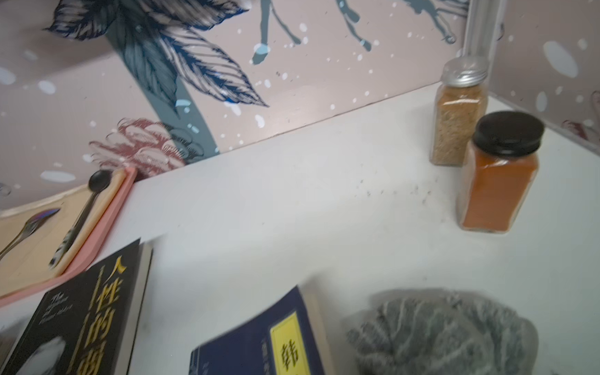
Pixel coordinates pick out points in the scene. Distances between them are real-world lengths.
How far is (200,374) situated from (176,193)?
0.30 meters

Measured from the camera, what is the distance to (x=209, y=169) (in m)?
0.46

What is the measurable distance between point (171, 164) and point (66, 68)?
0.22 meters

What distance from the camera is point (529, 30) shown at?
0.33 m

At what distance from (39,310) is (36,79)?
37.3cm

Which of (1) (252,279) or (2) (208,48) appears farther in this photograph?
(2) (208,48)

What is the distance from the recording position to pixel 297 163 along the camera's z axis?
0.37m

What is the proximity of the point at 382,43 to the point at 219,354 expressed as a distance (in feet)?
1.61

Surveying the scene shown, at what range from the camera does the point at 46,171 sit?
50.6cm

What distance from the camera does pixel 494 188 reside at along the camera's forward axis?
17.4cm

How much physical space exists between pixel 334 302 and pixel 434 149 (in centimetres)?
18.9

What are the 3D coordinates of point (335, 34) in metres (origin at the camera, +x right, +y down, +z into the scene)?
(0.062, -0.254, 0.411)

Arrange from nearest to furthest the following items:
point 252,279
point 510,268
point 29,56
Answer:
point 510,268 → point 252,279 → point 29,56

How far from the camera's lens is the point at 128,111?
0.45 m

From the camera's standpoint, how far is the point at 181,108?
46.1cm

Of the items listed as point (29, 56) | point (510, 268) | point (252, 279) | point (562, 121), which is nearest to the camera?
point (510, 268)

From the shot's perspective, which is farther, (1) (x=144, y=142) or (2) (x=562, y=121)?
(1) (x=144, y=142)

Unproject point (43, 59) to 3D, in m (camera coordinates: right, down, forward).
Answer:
(-0.441, -0.204, 0.402)

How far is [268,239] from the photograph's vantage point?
274mm

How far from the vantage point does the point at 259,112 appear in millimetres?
475

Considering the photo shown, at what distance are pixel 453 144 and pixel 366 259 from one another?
14.8cm

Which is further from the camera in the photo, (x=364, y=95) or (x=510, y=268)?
(x=364, y=95)

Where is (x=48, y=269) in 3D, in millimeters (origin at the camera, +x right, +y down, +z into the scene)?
(-372, 113, 346)
